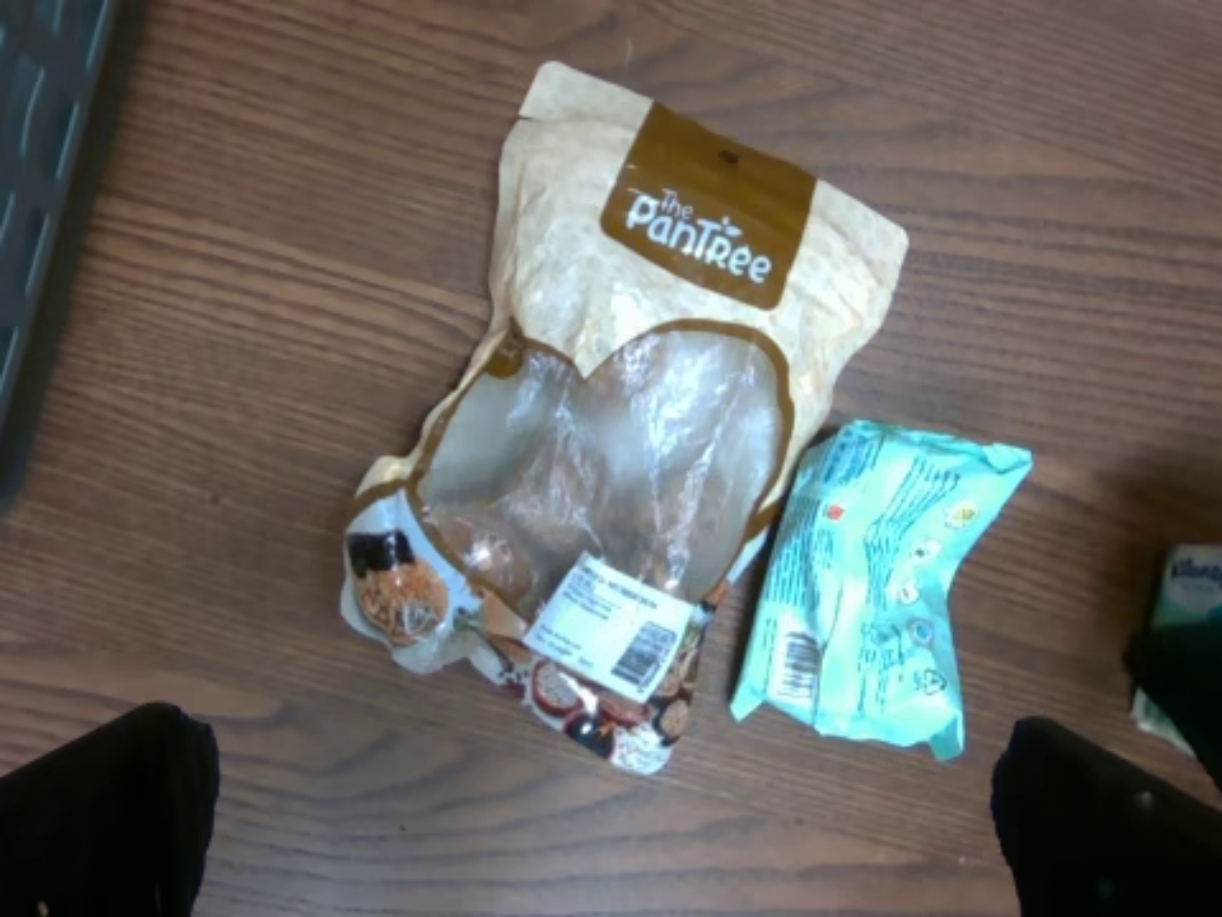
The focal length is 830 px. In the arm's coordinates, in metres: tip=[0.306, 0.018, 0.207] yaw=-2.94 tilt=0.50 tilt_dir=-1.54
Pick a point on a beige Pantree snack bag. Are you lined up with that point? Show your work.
Beige Pantree snack bag: at (553, 536)
Where the gripper would land: (543, 581)
Error right in the picture ≈ 0.003 m
Error up in the picture ≈ 0.015 m
Picture right, in the arm's axes = (cos(yaw), sin(yaw)) = (cos(-2.94), sin(-2.94)) = (-0.980, -0.200)
Picture up, in the arm's axes = (-sin(yaw), cos(yaw)) = (0.200, -0.980)
Move = error right × picture right + error up × picture up = 0.003 × (-0.980, -0.200) + 0.015 × (0.200, -0.980) = (0.000, -0.015) m
Target = tip + move = (0.306, 0.018) + (0.000, -0.015) = (0.306, 0.003) m
Length of the move = √(0.000² + (-0.015)²) = 0.015 m
Lined up (within 0.02 m)? 0.015 < 0.02, so yes
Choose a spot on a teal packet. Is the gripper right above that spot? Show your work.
Teal packet: at (897, 497)
Where the gripper would land: (543, 581)
Error right in the picture ≈ 0.122 m
Error up in the picture ≈ 0.028 m
Picture right, in the arm's axes = (cos(yaw), sin(yaw)) = (cos(-2.94), sin(-2.94)) = (-0.980, -0.200)
Picture up, in the arm's axes = (-sin(yaw), cos(yaw)) = (0.200, -0.980)
Move = error right × picture right + error up × picture up = 0.122 × (-0.980, -0.200) + 0.028 × (0.200, -0.980) = (-0.114, -0.052) m
Target = tip + move = (0.306, 0.018) + (-0.114, -0.052) = (0.192, -0.034) m
Length of the move = √((-0.114)² + (-0.052)²) = 0.125 m
Lined up (within 0.02 m)? 0.125 ≥ 0.02, so no
